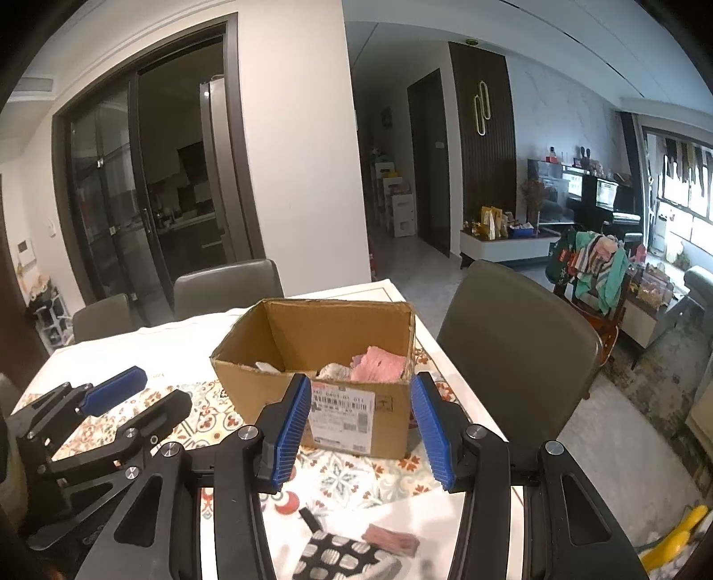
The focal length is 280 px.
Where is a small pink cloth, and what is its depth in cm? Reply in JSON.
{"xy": [392, 540], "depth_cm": 19.6}
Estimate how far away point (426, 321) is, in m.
1.900
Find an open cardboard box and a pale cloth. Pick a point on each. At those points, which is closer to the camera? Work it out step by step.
Open cardboard box: pixel (339, 402), depth ≈ 26.2 cm
Pale cloth: pixel (334, 370), depth ≈ 35.4 cm
Compare the depths: 26.2 < 35.4
Closer: open cardboard box
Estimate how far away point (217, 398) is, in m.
0.429
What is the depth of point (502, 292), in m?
0.462
